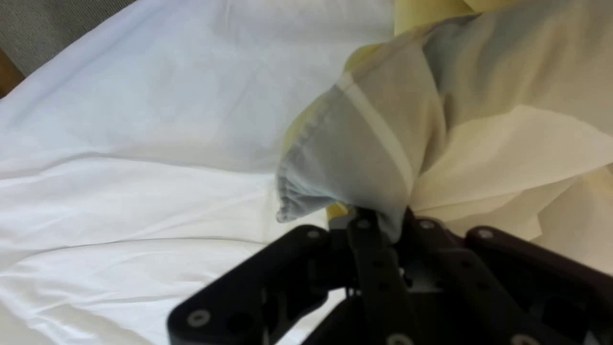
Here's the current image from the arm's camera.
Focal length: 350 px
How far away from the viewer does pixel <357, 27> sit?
29.8 centimeters, roughly.
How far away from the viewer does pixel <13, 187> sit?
36.4 centimeters, roughly.
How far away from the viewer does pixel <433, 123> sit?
14.4 centimeters, roughly.
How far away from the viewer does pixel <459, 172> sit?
16.8 centimeters, roughly.
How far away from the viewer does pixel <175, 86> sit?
31.6 centimeters, roughly.
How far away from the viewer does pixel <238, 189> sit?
35.9 centimeters, roughly.
